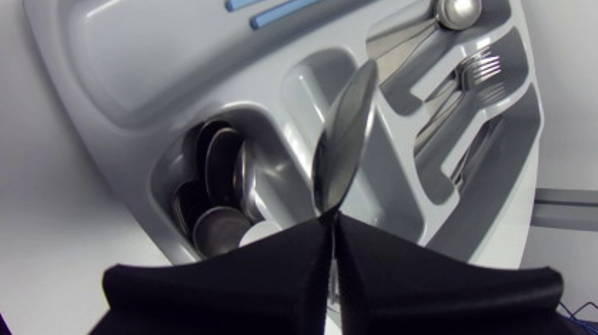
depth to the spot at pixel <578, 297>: 70.4 cm
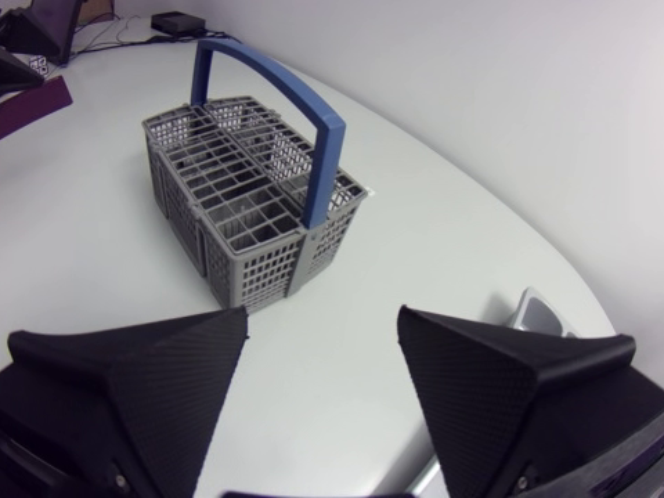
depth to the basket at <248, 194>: 24.6 cm
